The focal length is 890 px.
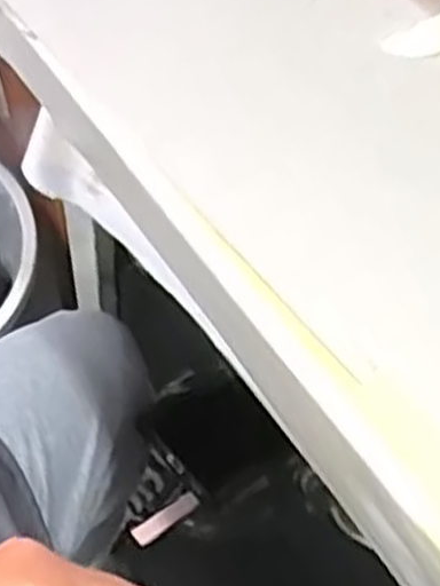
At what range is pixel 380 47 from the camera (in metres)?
0.401

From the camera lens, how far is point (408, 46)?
402mm

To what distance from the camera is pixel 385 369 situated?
0.333 meters

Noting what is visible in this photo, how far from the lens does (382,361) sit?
1.095 feet

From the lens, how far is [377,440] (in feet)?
1.050

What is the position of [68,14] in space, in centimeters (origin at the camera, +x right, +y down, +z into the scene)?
(-7.0, -12.9, 39.7)

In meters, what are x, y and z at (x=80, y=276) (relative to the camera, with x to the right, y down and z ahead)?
(-0.120, -0.015, 0.767)

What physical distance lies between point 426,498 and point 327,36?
0.203 metres

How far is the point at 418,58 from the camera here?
1.310 ft

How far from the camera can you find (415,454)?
0.321 metres

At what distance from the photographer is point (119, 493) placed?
64.1cm

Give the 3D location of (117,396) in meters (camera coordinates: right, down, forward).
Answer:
(-0.068, 0.067, 0.595)

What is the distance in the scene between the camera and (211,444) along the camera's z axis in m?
0.681
